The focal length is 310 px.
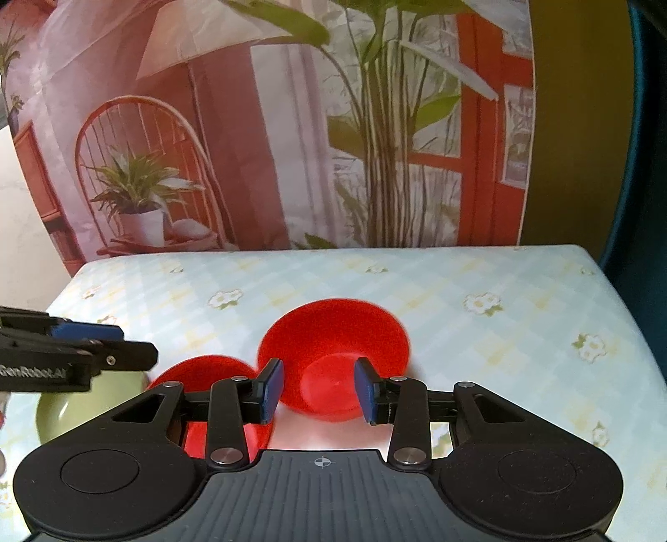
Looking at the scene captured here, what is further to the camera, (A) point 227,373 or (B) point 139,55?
(B) point 139,55

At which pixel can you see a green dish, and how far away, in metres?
(63, 411), 0.243 metres

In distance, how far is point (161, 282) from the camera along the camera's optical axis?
0.45 metres

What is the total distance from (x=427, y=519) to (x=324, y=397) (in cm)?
22.5

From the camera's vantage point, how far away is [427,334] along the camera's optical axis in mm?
296

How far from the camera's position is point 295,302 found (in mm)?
365

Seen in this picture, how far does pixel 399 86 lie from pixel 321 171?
177 millimetres

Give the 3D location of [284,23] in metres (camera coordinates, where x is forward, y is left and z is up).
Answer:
(0.305, 0.047, 0.363)

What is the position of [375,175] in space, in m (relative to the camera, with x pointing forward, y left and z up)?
(0.431, -0.083, 0.169)

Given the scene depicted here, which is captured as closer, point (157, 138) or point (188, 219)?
point (157, 138)

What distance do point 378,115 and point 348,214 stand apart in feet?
0.55

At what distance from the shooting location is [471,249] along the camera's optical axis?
1.339ft

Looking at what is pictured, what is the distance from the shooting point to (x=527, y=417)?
0.06 metres

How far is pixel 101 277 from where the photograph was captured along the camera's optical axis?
1.660ft

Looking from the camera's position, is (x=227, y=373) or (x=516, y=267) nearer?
(x=227, y=373)

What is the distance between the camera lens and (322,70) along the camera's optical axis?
346 mm

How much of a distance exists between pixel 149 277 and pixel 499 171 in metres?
0.57

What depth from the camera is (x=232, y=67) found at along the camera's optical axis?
35.9 centimetres
